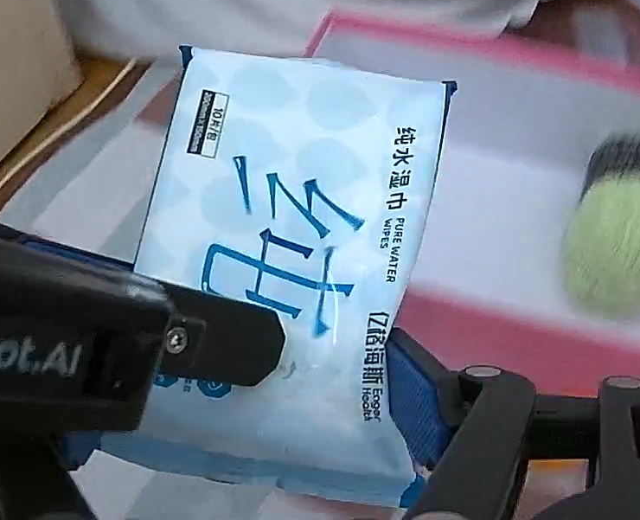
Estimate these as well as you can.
**Question:** Checking: how far is the pink box at (517, 336) from the spot at pixel (544, 282)? Roughly is fine. Use a full sentence.
**Answer:** Measured in 3D, the distance from the pink box at (517, 336) to the spot at pixel (544, 282) is 12 centimeters.

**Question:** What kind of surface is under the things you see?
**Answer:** They seem to be on a patterned cloth with pale, grey and pinkish patches.

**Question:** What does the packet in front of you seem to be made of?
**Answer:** It seems to be made of thin, flexible plastic film.

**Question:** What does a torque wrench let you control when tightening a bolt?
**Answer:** The amount of torque applied.

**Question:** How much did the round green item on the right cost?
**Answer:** I can't tell its price.

